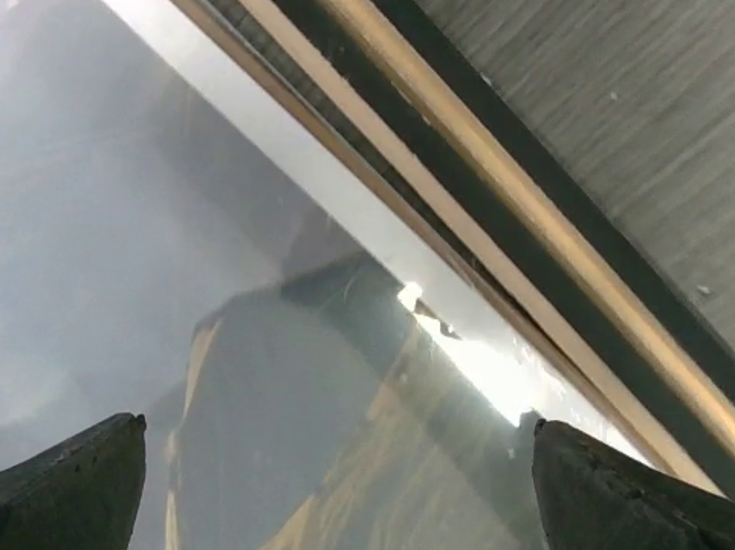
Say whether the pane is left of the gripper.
Yes

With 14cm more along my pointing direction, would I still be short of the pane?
No

